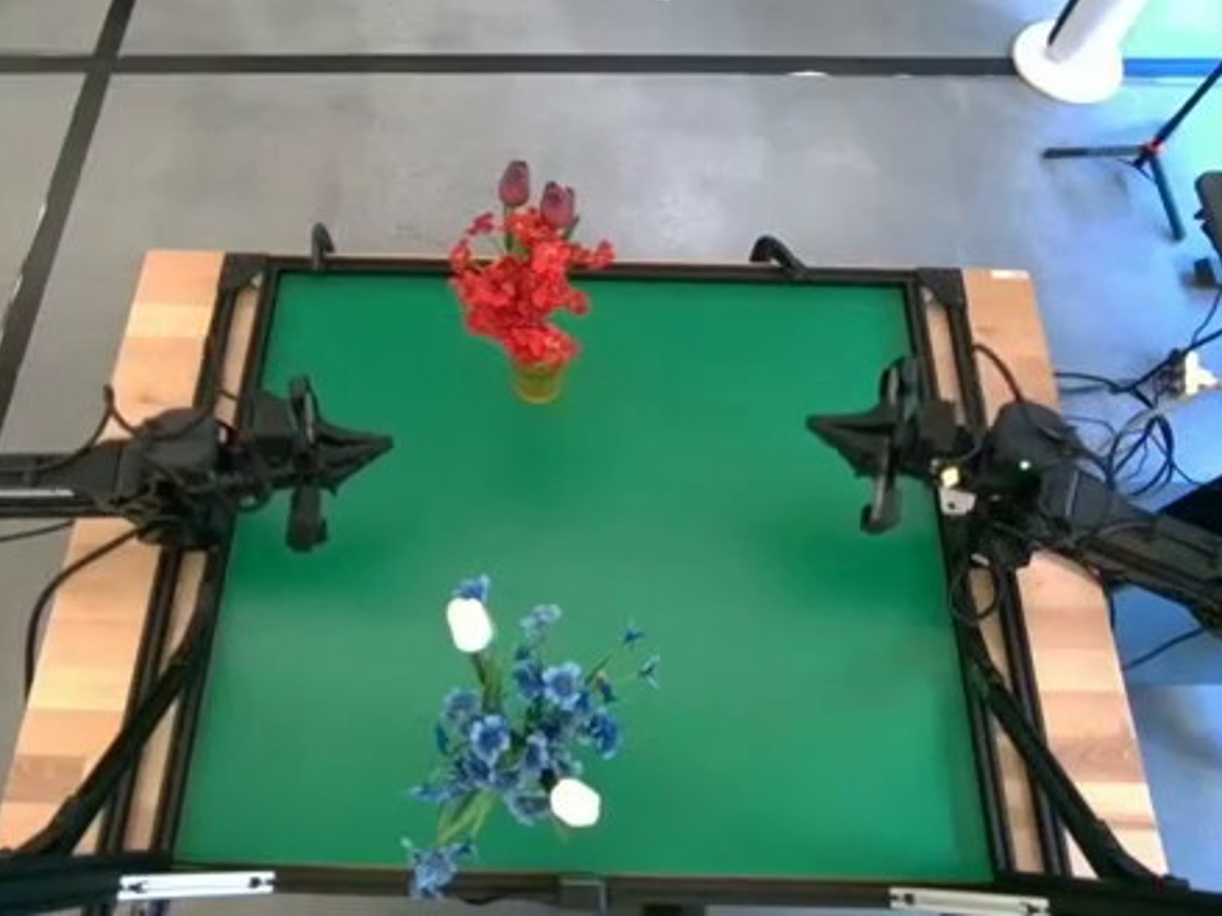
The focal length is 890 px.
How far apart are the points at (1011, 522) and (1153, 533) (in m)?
0.12
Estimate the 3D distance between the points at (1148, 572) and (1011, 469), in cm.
22.1
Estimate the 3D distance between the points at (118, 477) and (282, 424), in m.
0.18
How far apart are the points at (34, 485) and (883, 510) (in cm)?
81.7
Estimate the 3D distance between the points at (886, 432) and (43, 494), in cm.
84.3
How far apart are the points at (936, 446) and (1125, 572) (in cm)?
28.7
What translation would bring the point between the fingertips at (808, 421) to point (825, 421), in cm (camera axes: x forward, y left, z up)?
-0.7, -1.5, 0.0
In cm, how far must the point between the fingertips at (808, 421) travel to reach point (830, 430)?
2.4
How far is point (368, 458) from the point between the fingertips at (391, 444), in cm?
2.7
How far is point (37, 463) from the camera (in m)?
0.87
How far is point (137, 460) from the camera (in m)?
0.87
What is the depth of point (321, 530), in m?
0.85
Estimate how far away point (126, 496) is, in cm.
85.7
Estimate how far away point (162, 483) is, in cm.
85.2
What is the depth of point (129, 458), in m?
0.87
